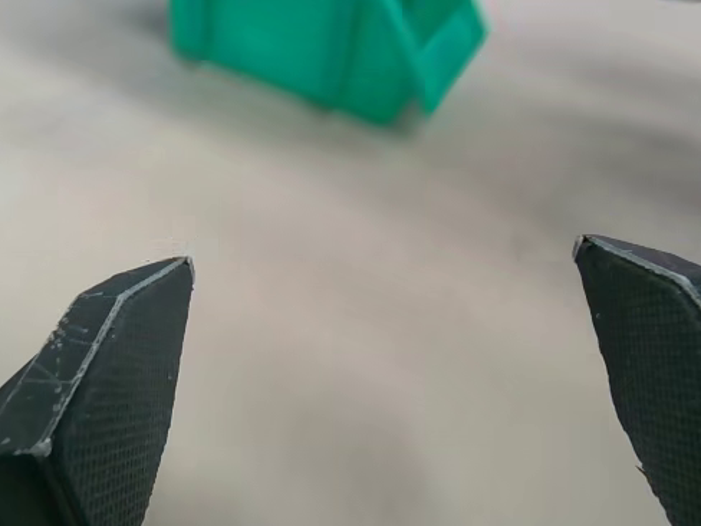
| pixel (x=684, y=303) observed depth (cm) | 7.2 |
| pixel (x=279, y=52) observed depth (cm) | 29.4 |
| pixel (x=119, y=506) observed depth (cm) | 6.9 |
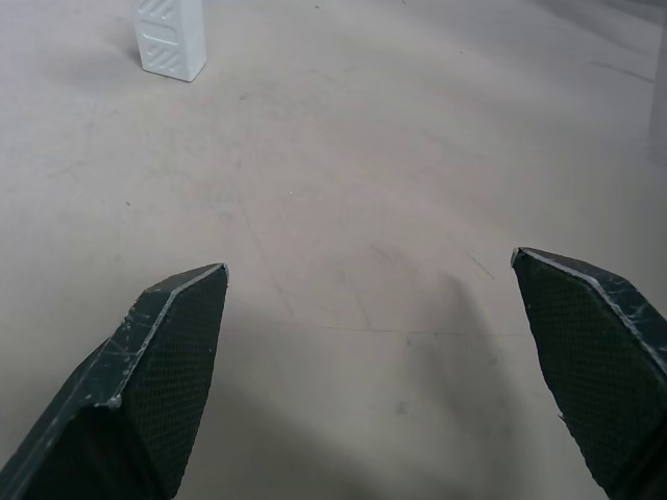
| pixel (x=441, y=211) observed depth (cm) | 13.5 |
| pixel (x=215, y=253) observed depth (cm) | 11.6 |
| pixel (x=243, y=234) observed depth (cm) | 12.1 |
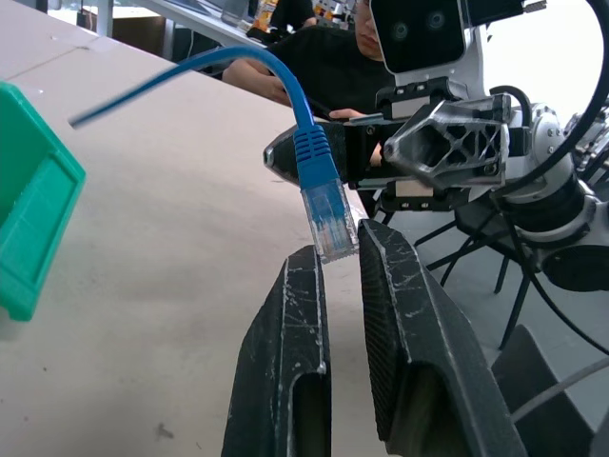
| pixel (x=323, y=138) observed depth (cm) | 11.2 |
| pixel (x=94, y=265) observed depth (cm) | 22.3 |
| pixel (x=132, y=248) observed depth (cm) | 24.5 |
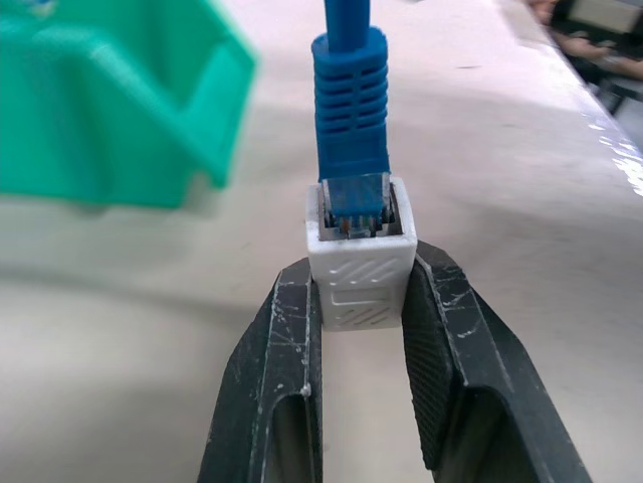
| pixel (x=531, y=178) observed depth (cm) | 22.4 |
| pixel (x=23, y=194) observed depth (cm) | 17.2 |
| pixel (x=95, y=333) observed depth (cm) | 13.1 |
